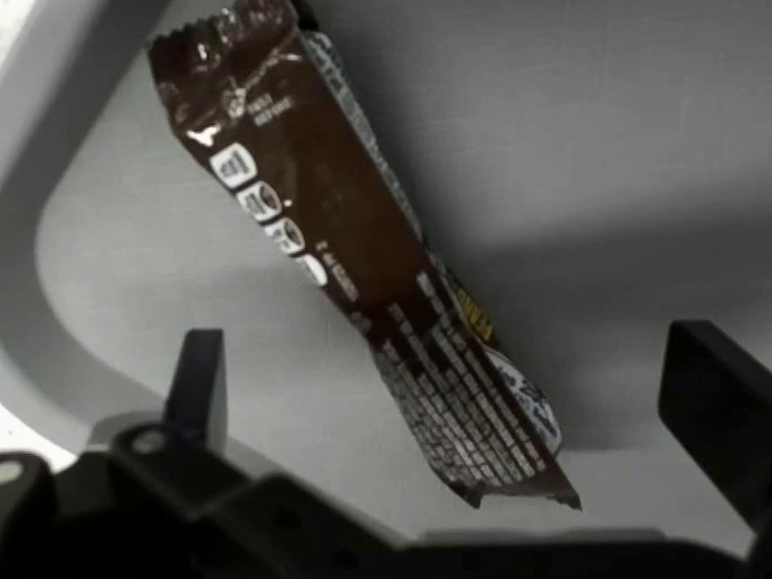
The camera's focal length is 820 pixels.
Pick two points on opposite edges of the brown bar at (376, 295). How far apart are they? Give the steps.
Physical span ≈ 12.3 cm
Edges: (209, 15), (496, 495)
Apparent span = √((496 - 209)² + (495 - 15)²) = 559 px
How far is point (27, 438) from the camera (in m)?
0.239
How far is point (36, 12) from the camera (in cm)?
15.3
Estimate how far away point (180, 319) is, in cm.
20.7
